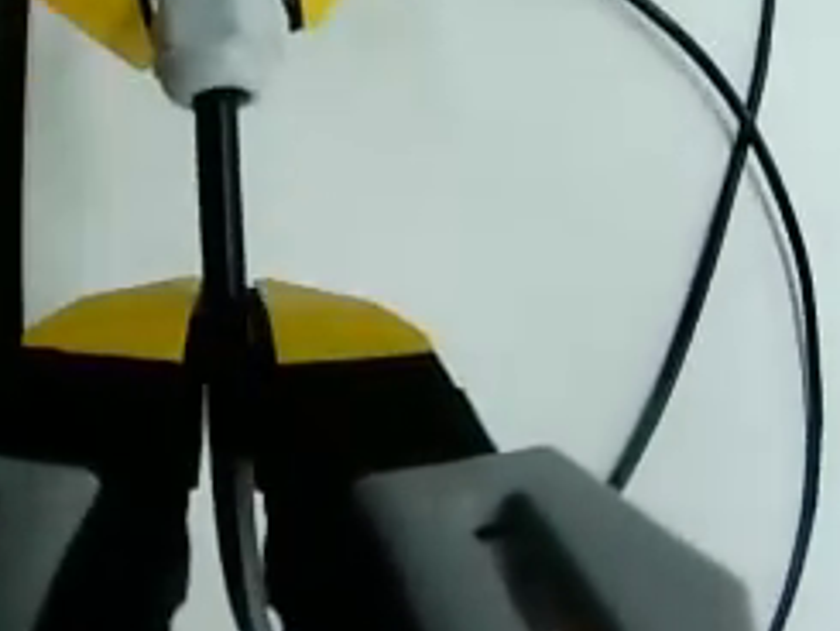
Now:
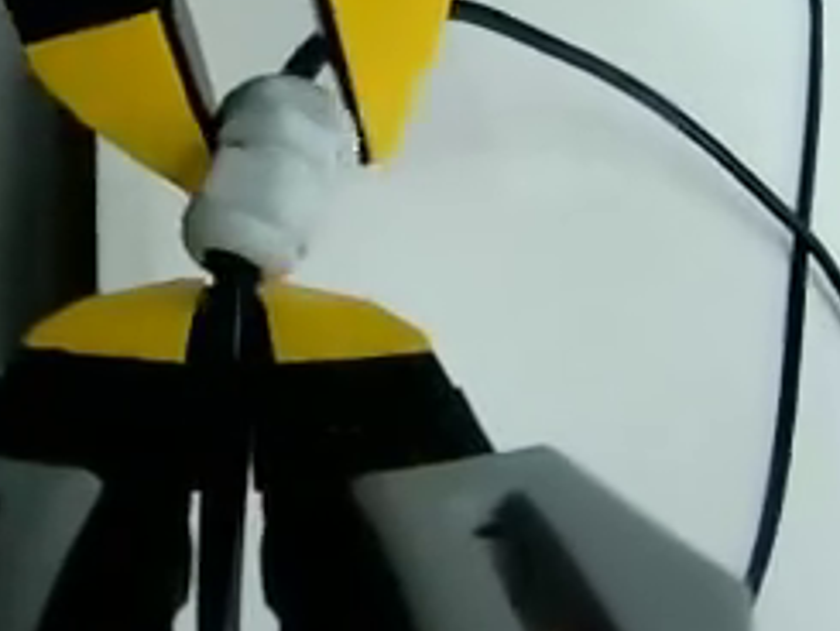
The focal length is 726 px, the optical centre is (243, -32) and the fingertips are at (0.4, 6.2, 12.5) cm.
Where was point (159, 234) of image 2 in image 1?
[88, 122]
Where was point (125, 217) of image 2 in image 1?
[54, 110]
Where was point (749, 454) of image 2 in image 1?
[637, 368]
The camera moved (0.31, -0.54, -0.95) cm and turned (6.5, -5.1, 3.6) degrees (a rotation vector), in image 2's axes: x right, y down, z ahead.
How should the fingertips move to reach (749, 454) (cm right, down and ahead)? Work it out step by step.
Same point in image 1: (637, 368)
Lens distortion: too large to triangulate
Depth by eye ≈ 16.5 cm
Right of the camera ≈ 17.9 cm
Down from the camera ≈ 17.2 cm
Offset = (right, down, depth) − fingertips = (17.9, 17.2, 16.5) − (0.4, 6.2, 12.5) = (17.5, 11.0, 4.0) cm
Between the fingers? no
